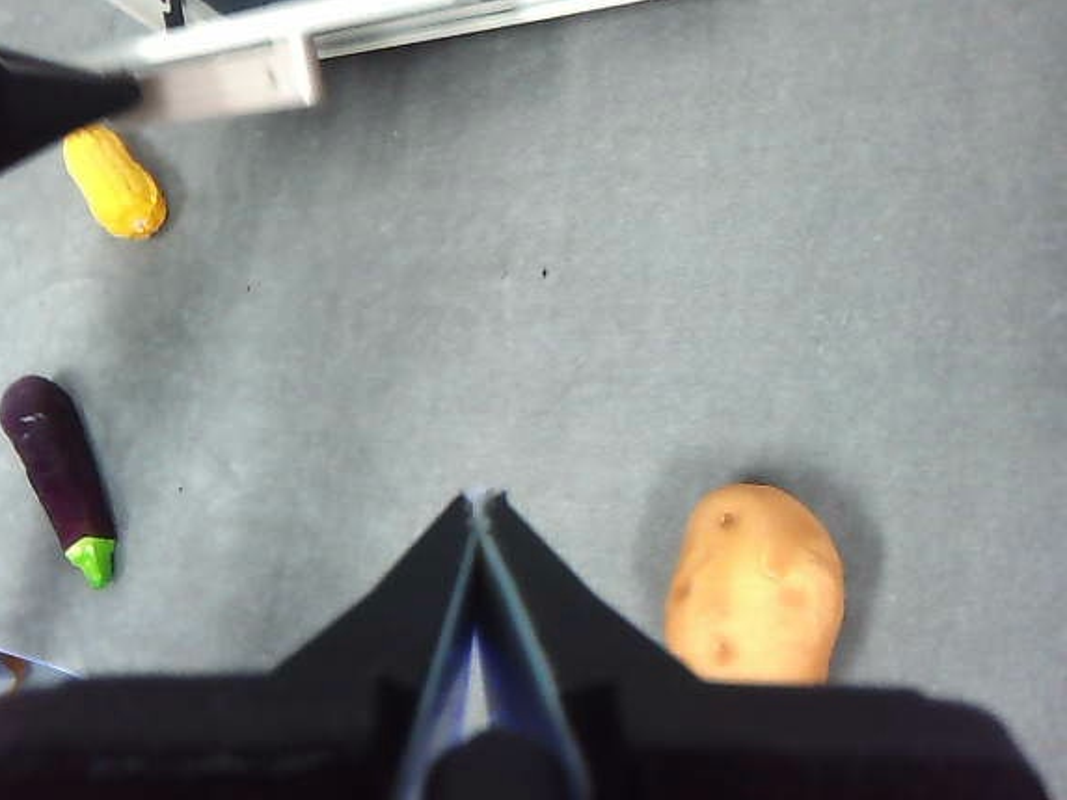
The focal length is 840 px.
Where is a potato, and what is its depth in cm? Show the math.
Location: (755, 603)
Endpoints: (672, 581), (841, 586)
Apparent size = √((841 − 672)² + (586 − 581)²) = 169 px
Physical size ≈ 6.2 cm
Depth = focal length × physical size / apparent size = 840 × 6.2 / 169 = 30.8 cm
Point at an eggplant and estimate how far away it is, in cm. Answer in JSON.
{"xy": [38, 417], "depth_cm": 56.9}
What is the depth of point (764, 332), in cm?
38.5
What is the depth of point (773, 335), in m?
0.382
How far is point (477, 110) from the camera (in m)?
0.497
